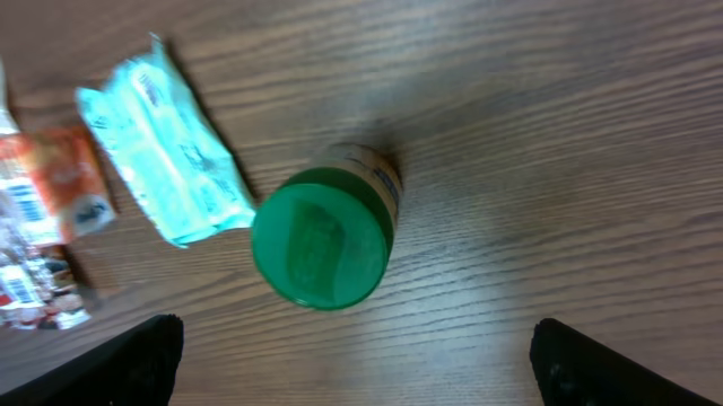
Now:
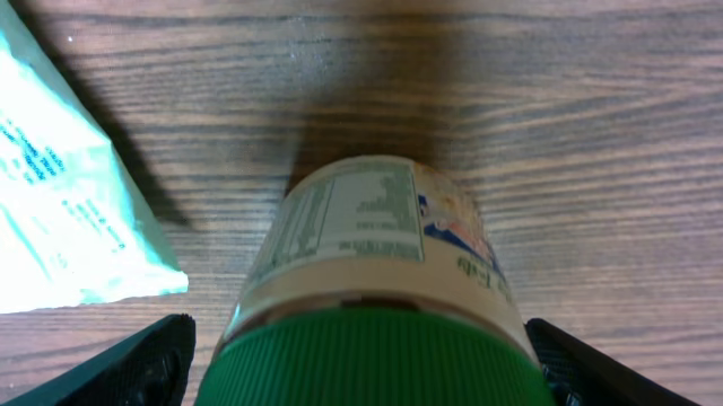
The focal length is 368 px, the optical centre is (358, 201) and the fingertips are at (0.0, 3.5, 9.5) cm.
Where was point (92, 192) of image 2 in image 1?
[223, 175]
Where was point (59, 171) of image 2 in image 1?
[212, 167]
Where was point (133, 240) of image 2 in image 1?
[240, 196]
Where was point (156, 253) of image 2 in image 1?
[248, 203]
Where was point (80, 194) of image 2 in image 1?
[219, 176]
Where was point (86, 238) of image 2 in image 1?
[220, 195]
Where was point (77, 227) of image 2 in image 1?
[217, 190]
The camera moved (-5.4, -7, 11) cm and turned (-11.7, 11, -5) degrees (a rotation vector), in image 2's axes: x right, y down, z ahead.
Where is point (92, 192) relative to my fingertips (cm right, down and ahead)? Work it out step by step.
Same point in image 1: (223, 175)
Lens distortion: small
Without the rotation = (223, 175) rotated by (11.7, -11, 5) degrees = (134, 74)
Shift in y = 74 - 192 = -118 px
Pixels from centre = 74 - 201 = -127 px
Depth = (focal length × move down - pixels from centre × move ahead) / shift = (368 × (-7) - (-127) × 11) / (-118) = (-2576 - (-1397)) / (-118) = -1179 / (-118) = 10.0 cm
Right of the camera = (x - centre x) × depth / focal length = (92 - 358) × 10.0 / 368 = -7.2 cm
Down from the camera = (y - centre y) × depth / focal length = (192 - 201) × 10.0 / 368 = -0.2 cm
From the fingertips = (right, down, depth) - fingertips = (-7.2, -0.2, 10.0) - (0.0, 3.5, 9.5) = (-7.2, -3.7, 0.5) cm
Between the fingers? no
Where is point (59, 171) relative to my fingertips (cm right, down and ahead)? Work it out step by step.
Same point in image 1: (212, 167)
Lens distortion: small
Without the rotation = (212, 167) rotated by (11.7, -11, 5) degrees = (120, 62)
Shift in y = 62 - 171 = -109 px
Pixels from centre = 62 - 201 = -139 px
Depth = (focal length × move down - pixels from centre × move ahead) / shift = (368 × (-7) - (-139) × 11) / (-109) = (-2576 - (-1529)) / (-109) = -1047 / (-109) = 9.6 cm
Right of the camera = (x - centre x) × depth / focal length = (59 - 358) × 9.6 / 368 = -7.8 cm
Down from the camera = (y - centre y) × depth / focal length = (171 - 201) × 9.6 / 368 = -0.8 cm
From the fingertips = (right, down, depth) - fingertips = (-7.8, -0.8, 9.6) - (0.0, 3.5, 9.5) = (-7.8, -4.3, 0.1) cm
Between the fingers? no
